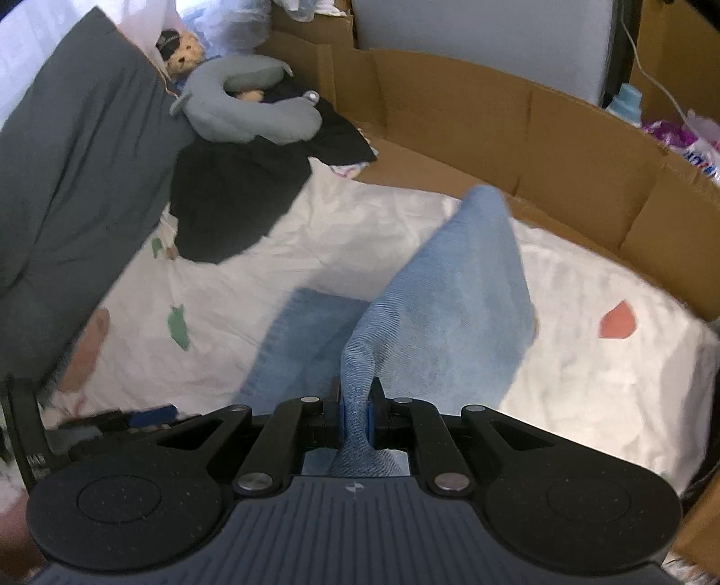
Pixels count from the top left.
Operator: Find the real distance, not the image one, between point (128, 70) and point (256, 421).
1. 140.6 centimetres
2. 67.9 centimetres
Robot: 2
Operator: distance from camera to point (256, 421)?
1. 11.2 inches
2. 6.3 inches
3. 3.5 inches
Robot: 3
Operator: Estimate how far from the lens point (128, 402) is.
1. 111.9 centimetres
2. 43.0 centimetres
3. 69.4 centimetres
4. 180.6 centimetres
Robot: 2
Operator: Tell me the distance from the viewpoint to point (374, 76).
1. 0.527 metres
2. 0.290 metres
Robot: 1
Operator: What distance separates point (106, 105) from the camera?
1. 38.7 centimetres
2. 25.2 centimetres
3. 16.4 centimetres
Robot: 1
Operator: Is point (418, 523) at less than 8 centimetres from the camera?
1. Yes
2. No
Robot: 1
